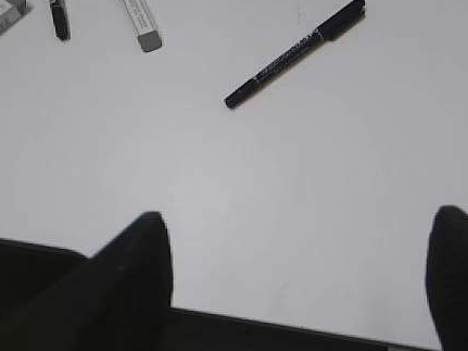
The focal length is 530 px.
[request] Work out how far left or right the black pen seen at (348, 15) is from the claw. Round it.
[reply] right 4 centimeters
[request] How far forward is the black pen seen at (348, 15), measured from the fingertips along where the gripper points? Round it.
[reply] roughly 31 centimeters
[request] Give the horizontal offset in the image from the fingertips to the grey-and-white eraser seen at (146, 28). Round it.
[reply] left 11 centimeters
